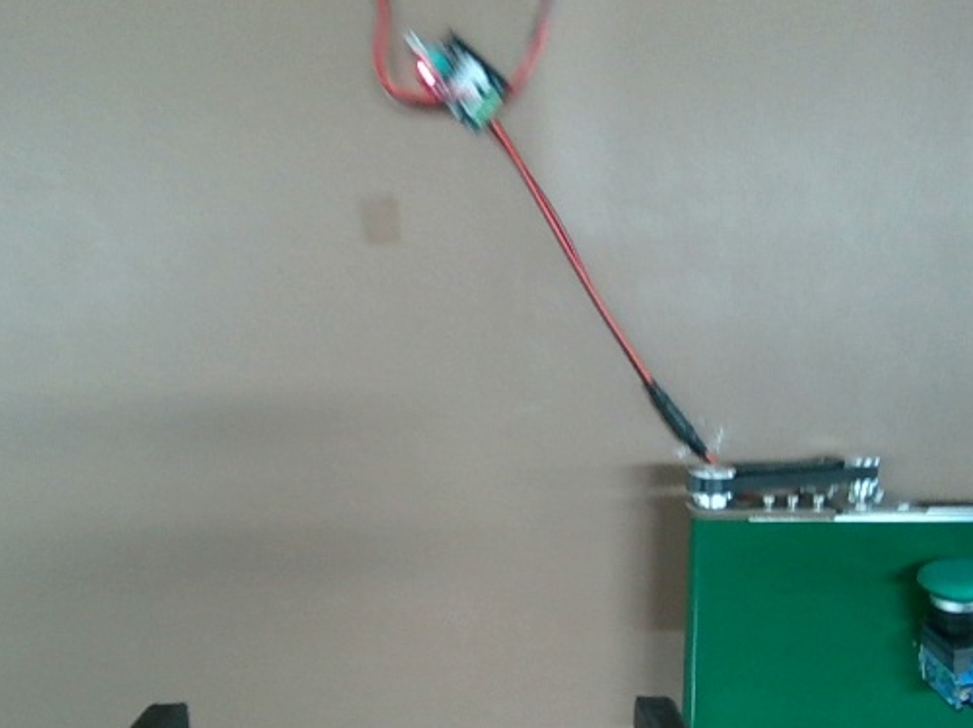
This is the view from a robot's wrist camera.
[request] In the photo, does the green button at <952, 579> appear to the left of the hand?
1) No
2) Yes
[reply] 1
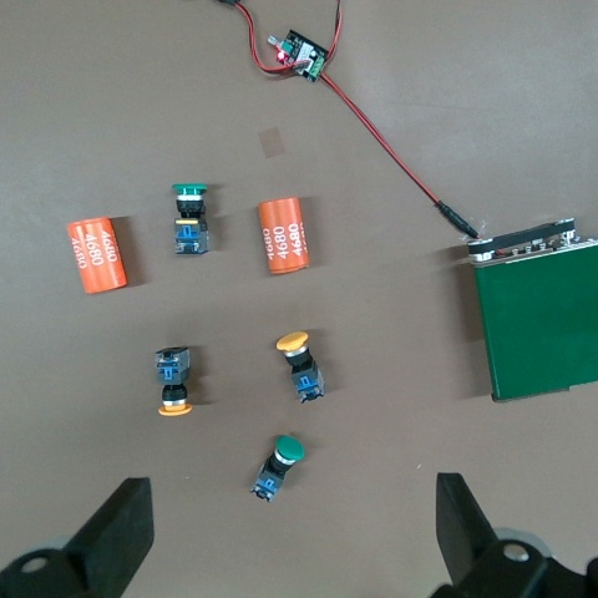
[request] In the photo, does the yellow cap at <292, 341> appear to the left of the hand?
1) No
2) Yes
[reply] 2
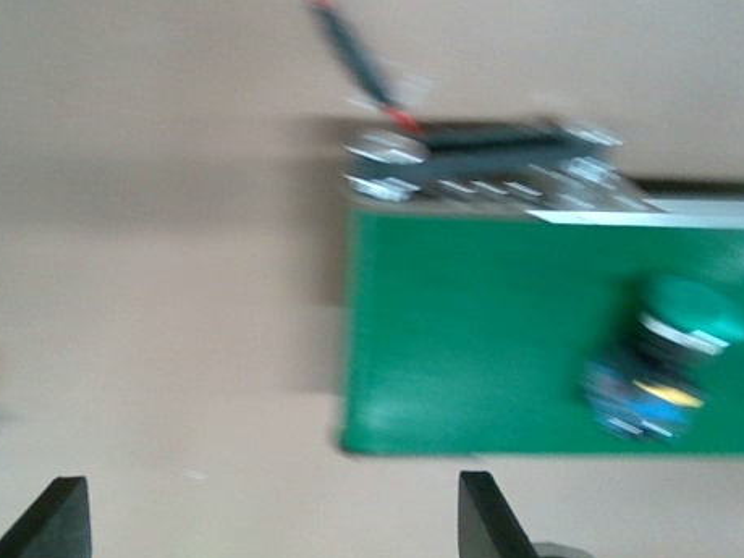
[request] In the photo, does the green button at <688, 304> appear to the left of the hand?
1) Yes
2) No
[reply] 2
